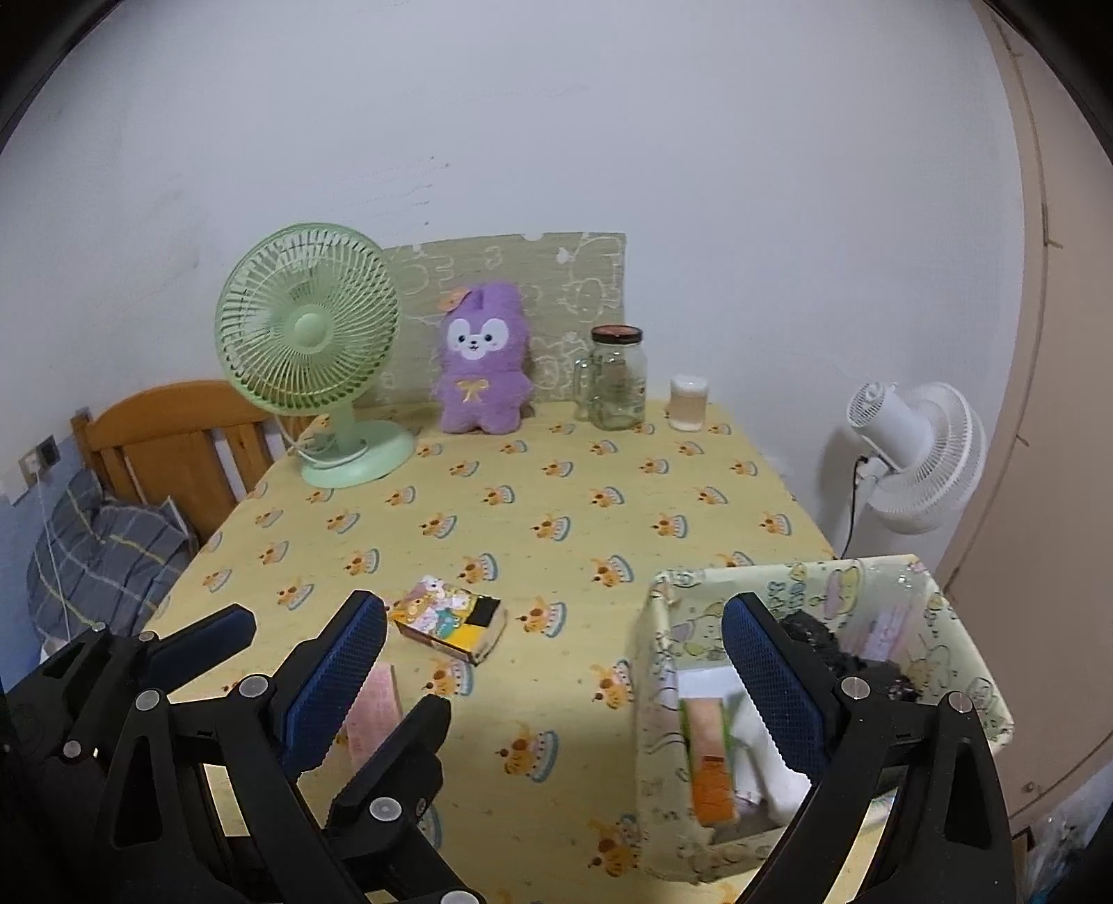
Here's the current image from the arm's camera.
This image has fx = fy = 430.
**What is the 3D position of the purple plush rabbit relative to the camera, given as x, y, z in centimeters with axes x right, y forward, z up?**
(-9.4, 58.1, 12.3)

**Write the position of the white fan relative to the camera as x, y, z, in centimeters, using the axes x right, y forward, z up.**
(61.8, 53.1, 2.9)

